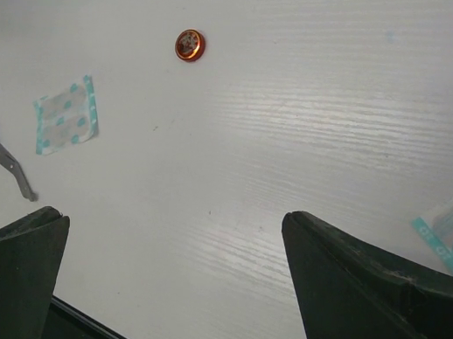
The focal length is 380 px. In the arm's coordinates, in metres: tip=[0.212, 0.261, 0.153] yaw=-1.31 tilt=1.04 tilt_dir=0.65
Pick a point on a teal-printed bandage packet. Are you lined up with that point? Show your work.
Teal-printed bandage packet: at (66, 110)
Going straight down, the gripper lands at: (284, 207)
Error right in the image: about -0.230 m
Error up in the image: about 0.096 m
Image right, in the arm's axes = (cos(yaw), sin(yaw)) = (cos(-1.31), sin(-1.31)) = (0.258, -0.966)
Image up, in the arm's axes = (-sin(yaw), cos(yaw)) = (0.966, 0.258)
Move = error right * image right + error up * image up = -0.230 * (0.258, -0.966) + 0.096 * (0.966, 0.258) = (0.033, 0.247) m
Goal = tip + move = (0.212, 0.261) + (0.033, 0.247) = (0.245, 0.508) m
Distance to move = sqrt(0.033^2 + 0.247^2) = 0.249 m
Lined up (within 0.02 m)? 0.249 >= 0.02, so no
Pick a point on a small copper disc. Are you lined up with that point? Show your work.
Small copper disc: at (191, 43)
Going straight down, the gripper lands at: (284, 207)
Error right in the image: about -0.073 m
Error up in the image: about 0.133 m
Image right, in the arm's axes = (cos(yaw), sin(yaw)) = (cos(-1.31), sin(-1.31)) = (0.258, -0.966)
Image up, in the arm's axes = (-sin(yaw), cos(yaw)) = (0.966, 0.258)
Move = error right * image right + error up * image up = -0.073 * (0.258, -0.966) + 0.133 * (0.966, 0.258) = (0.110, 0.105) m
Goal = tip + move = (0.212, 0.261) + (0.110, 0.105) = (0.322, 0.366) m
Distance to move = sqrt(0.110^2 + 0.105^2) = 0.152 m
Lined up (within 0.02 m)? 0.152 >= 0.02, so no
